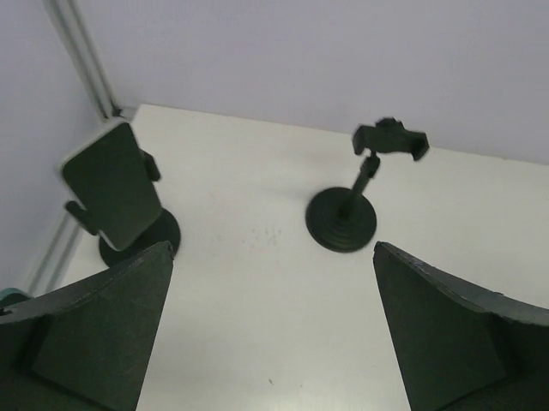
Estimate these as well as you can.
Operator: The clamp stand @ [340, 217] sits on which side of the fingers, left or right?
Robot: Right
